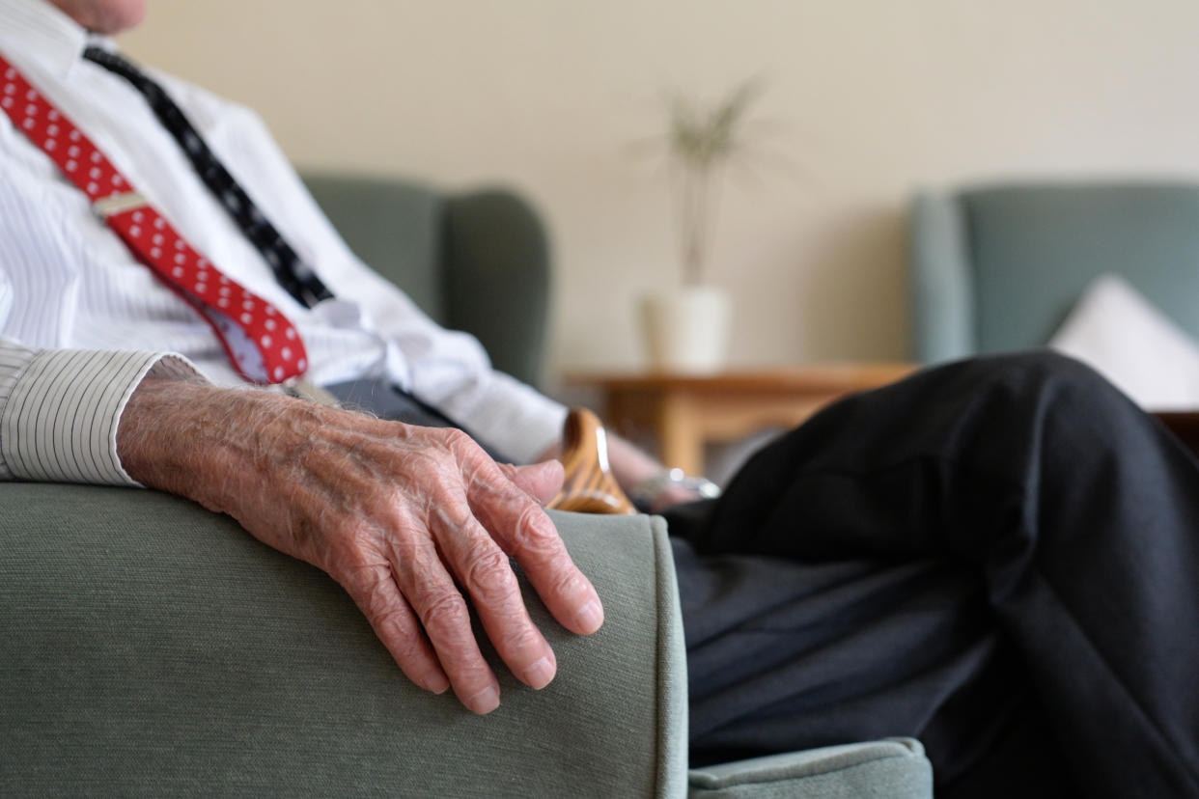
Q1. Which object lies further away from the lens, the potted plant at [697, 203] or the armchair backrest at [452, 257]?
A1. Looks like the potted plant.

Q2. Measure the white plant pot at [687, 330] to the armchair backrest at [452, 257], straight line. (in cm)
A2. Around 43.5 cm.

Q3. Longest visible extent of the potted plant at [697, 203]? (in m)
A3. Roughly 0.511 m at its longest.

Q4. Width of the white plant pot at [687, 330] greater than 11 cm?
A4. yes

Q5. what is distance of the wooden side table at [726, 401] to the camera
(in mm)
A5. Depth: 2089 mm.

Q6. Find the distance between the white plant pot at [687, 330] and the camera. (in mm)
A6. Somewhere near 2197 mm.

